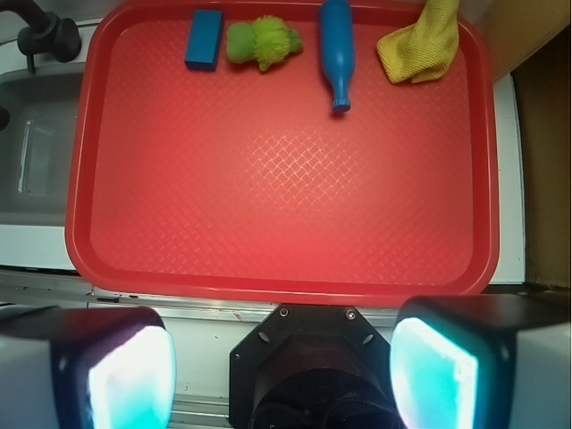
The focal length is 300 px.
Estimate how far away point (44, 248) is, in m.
0.284
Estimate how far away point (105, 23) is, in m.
0.286
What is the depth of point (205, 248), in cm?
27.7
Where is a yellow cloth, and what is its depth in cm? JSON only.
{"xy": [422, 48], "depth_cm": 25.5}
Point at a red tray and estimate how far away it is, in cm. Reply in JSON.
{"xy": [269, 288], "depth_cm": 26.3}
